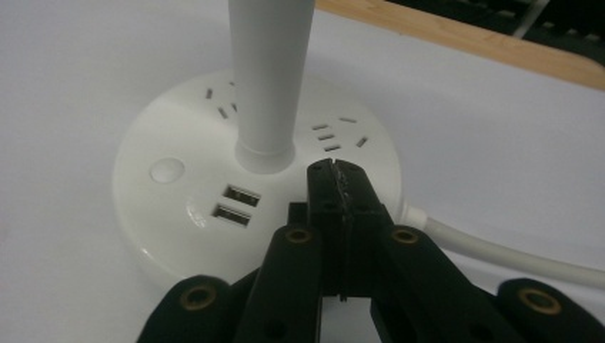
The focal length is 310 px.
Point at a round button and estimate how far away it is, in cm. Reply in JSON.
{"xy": [167, 170], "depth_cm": 11.7}
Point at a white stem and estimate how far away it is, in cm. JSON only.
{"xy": [267, 79], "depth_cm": 9.0}
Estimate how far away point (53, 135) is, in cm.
15.5
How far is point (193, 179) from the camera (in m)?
0.12
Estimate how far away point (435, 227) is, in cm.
13.0
